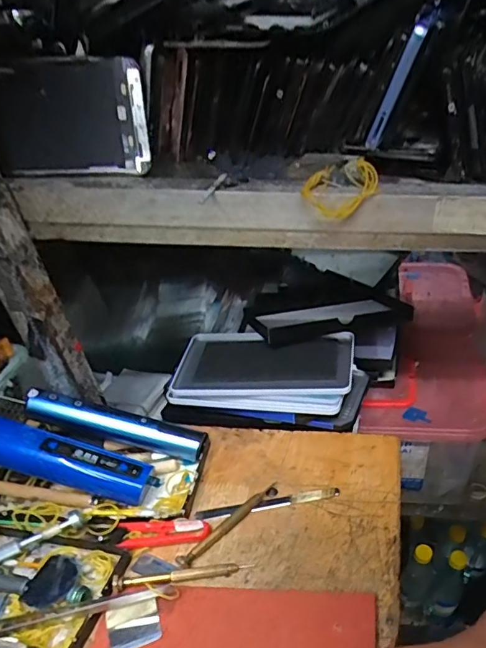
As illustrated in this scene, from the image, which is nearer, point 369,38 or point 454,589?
point 369,38

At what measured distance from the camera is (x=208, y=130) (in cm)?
42.6

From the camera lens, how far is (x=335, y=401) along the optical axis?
456 millimetres

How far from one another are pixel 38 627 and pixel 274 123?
1.315 feet

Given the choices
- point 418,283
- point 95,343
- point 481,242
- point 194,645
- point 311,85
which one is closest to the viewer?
point 194,645

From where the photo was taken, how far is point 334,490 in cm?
40.7

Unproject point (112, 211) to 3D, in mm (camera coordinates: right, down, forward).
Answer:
(-86, -70, 410)

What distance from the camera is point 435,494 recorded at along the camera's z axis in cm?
55.1

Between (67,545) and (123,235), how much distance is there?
0.24 meters

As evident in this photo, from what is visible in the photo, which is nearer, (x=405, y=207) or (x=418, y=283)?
(x=405, y=207)

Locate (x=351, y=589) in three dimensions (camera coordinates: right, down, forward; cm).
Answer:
(8.0, 20.1, 32.6)

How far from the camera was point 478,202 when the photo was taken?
334 millimetres

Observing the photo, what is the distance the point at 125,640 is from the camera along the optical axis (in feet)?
1.05

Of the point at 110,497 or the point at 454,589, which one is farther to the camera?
the point at 454,589

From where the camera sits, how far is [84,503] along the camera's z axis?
1.394ft

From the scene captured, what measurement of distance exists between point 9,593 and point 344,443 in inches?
11.76

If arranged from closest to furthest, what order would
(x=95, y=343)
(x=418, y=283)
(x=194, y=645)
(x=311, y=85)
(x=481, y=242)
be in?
(x=194, y=645) < (x=481, y=242) < (x=311, y=85) < (x=418, y=283) < (x=95, y=343)

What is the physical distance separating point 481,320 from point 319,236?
0.39 m

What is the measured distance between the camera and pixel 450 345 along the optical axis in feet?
2.07

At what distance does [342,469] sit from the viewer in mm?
429

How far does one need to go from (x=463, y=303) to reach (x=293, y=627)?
21.96 inches

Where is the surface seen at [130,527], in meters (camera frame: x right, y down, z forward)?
(-0.092, 0.172, 0.403)

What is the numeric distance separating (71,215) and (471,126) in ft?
0.94
